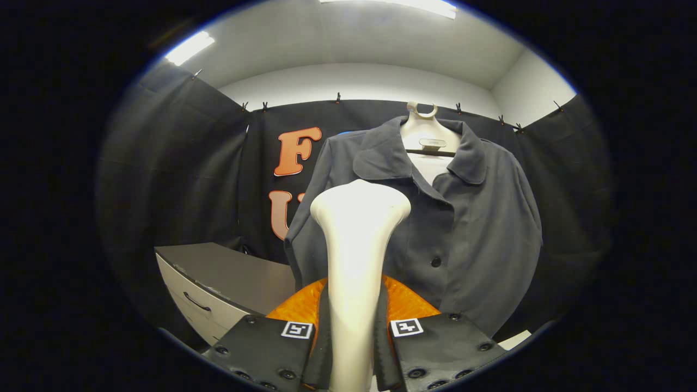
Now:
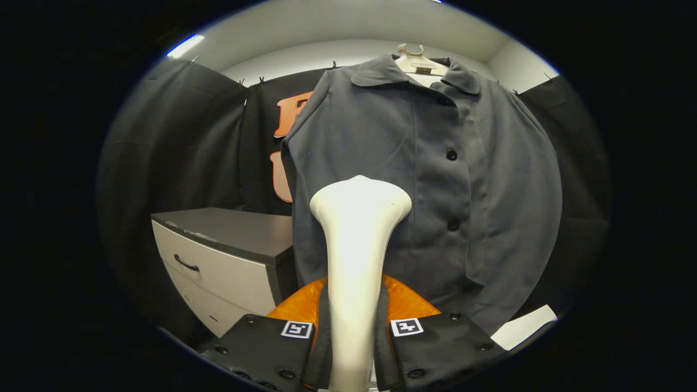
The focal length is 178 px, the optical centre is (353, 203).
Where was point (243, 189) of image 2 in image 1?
[241, 221]
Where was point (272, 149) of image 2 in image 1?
[272, 187]
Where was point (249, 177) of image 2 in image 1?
[247, 210]
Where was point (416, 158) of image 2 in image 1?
[404, 265]
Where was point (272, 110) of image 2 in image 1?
[273, 142]
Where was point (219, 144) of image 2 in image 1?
[219, 174]
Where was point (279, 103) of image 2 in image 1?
[280, 137]
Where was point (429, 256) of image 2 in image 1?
hidden
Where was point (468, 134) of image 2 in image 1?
[458, 238]
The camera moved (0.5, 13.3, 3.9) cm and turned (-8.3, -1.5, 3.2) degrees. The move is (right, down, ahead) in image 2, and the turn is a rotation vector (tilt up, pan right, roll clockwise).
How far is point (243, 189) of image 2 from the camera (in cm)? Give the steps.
In image 1: (241, 221)
Lens distortion: too large to triangulate
Estimated depth ≈ 102.6 cm
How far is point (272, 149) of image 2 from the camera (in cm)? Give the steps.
In image 1: (272, 187)
Lens distortion: too large to triangulate
Estimated depth ≈ 97.3 cm
